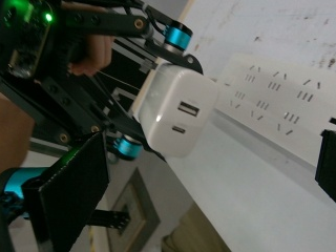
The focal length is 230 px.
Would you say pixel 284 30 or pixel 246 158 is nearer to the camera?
pixel 246 158

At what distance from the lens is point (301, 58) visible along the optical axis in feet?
0.875

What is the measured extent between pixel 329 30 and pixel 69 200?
1.024 feet

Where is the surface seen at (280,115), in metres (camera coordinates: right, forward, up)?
(0.120, 0.232, 0.011)

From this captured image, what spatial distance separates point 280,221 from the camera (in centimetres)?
22.1

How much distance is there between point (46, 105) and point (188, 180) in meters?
0.251

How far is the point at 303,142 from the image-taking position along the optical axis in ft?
0.662

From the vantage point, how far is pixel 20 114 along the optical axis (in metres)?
0.242

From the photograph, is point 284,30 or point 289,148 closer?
point 289,148

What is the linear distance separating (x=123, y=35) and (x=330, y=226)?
0.225m

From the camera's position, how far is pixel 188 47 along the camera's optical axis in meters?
0.517

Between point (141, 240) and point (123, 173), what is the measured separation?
0.811m

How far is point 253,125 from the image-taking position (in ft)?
0.843

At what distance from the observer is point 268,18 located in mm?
340

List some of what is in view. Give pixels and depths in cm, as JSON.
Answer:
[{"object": "strip", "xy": [301, 112], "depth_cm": 21.4}, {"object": "charger", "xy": [178, 112], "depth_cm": 12.0}]

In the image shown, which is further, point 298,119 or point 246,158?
point 246,158

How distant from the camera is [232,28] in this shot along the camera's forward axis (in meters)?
0.407

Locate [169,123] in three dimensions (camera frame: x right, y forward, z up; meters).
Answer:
(0.001, 0.121, 0.001)
